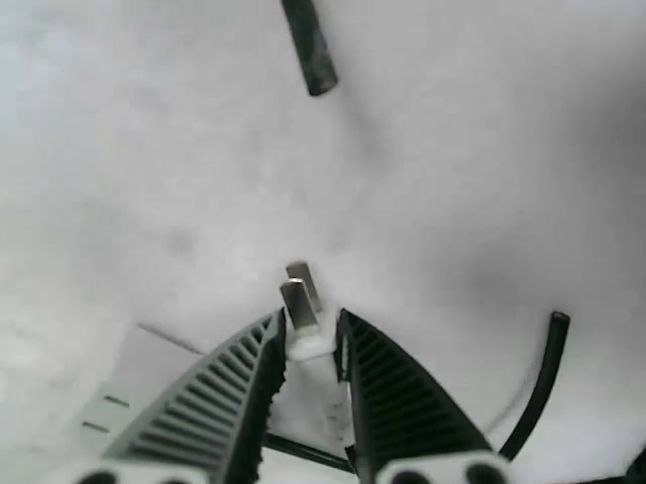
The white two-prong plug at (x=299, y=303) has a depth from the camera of 124 mm.
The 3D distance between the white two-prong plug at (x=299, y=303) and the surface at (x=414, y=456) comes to 52 mm.
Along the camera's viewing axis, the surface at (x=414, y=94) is 102 mm out.
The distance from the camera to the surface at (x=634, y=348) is 149 mm.
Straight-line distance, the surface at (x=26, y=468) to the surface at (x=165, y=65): 168 mm.
